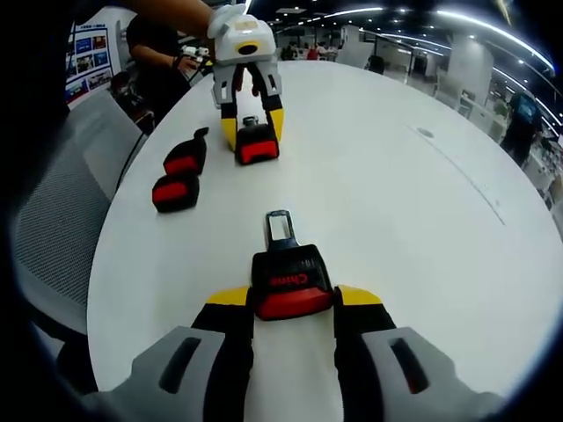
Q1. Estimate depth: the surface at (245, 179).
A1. 210 millimeters

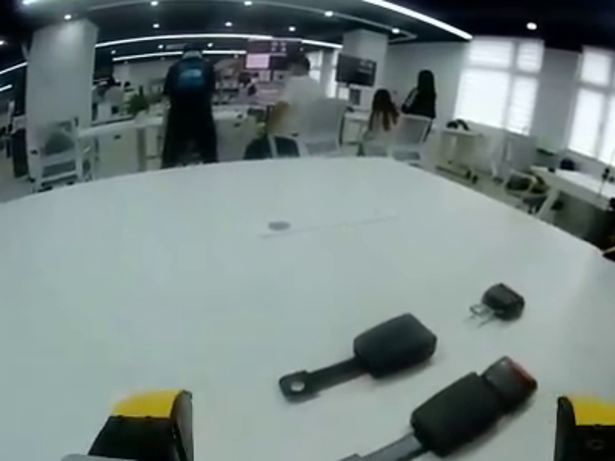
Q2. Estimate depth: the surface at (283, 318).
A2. 367 millimeters

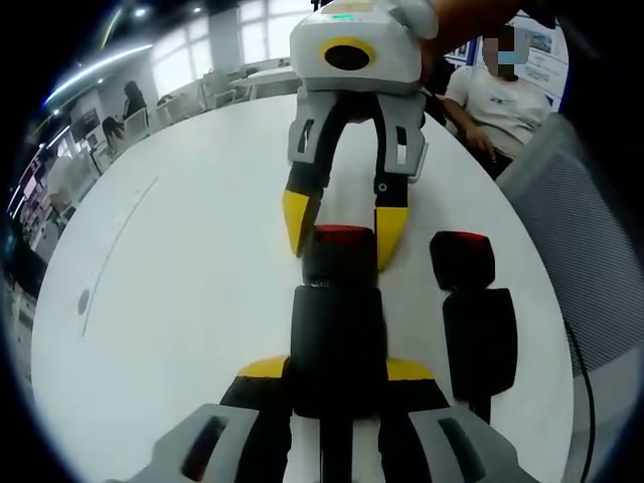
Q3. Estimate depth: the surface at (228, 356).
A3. 123 millimeters

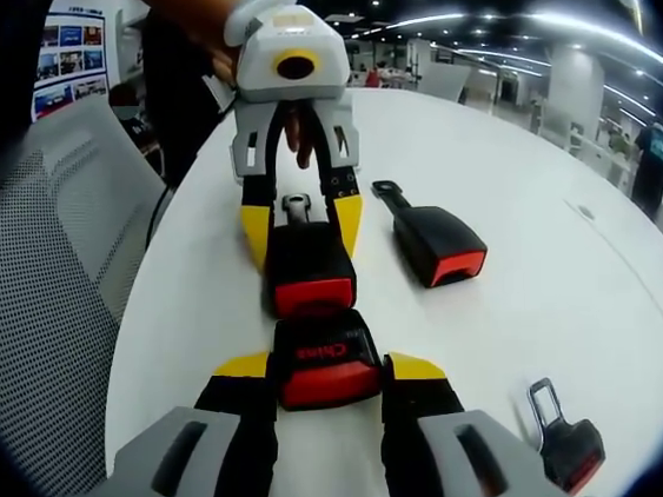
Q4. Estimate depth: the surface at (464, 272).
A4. 165 millimeters

